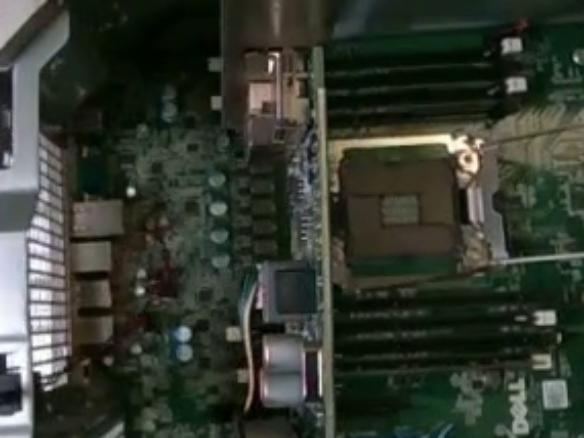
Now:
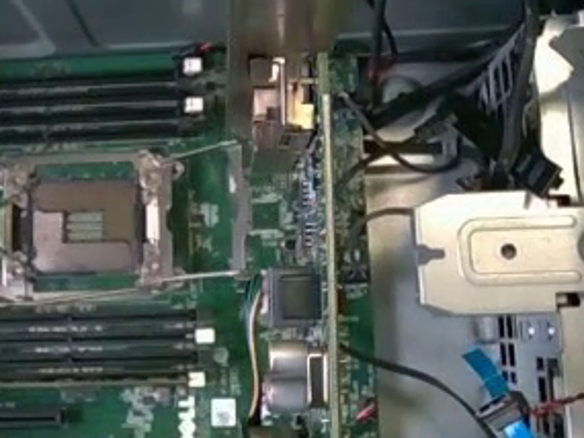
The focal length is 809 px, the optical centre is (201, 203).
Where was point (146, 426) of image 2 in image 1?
[477, 410]
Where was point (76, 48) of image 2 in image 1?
[385, 29]
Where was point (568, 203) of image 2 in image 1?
out of view
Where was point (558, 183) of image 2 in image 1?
out of view
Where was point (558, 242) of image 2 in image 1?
out of view
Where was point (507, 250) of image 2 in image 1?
out of view
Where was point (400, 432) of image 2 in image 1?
out of view
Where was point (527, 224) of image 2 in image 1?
out of view
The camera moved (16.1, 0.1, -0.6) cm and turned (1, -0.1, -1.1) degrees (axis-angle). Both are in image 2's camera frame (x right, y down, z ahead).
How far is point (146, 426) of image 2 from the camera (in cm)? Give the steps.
Same point in image 1: (477, 410)
Lens distortion: small
Corrected for the turn = (477, 410) rotated by (-1, 0.1, 1.1) degrees = (476, 431)
Parallax in x = 476 - 146 = 330 px
Pixels from centre = 476 - 201 = 275 px
Depth = (focal length * move right - pixels from centre * move ahead) / parallax = (809 * 16.1 - 275 * (-0.6)) / 330 = (13024.9 - (-165)) / 330 = 13189.9 / 330 = 40.0 cm
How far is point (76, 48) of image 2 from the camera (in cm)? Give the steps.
Same point in image 1: (385, 29)
Lens distortion: small
Corrected for the turn = (385, 29) rotated by (-1, 0.1, 1.1) degrees = (389, 47)
Parallax in x = 389 - 76 = 313 px
Pixels from centre = 389 - 201 = 188 px
Depth = (focal length * move right - pixels from centre * move ahead) / parallax = (809 * 16.1 - 188 * (-0.6)) / 313 = (13024.9 - (-112.8)) / 313 = 13137.7 / 313 = 42.0 cm
